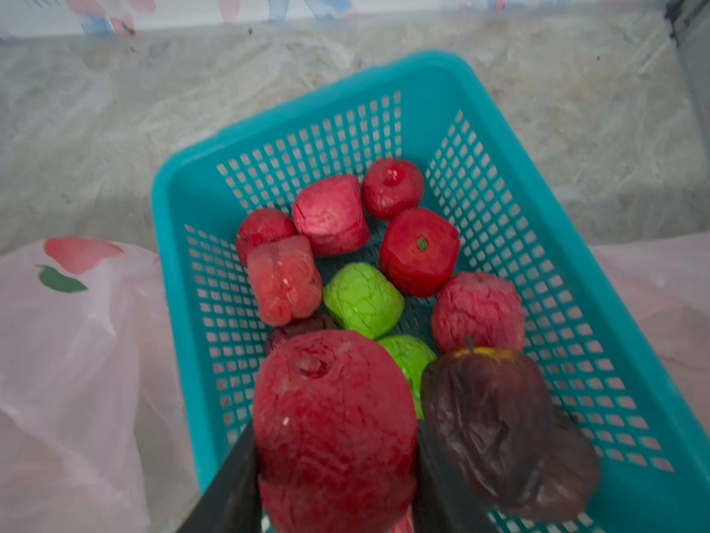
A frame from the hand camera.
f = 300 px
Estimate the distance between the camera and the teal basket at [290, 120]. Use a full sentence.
From the viewpoint of this photo, the teal basket at [290, 120] is 9.5 in away.

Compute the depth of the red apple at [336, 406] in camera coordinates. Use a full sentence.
Looking through the camera, the red apple at [336, 406] is about 3.0 in away.

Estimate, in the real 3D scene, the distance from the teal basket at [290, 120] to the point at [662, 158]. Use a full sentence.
The real-world distance between the teal basket at [290, 120] and the point at [662, 158] is approximately 15.4 in.

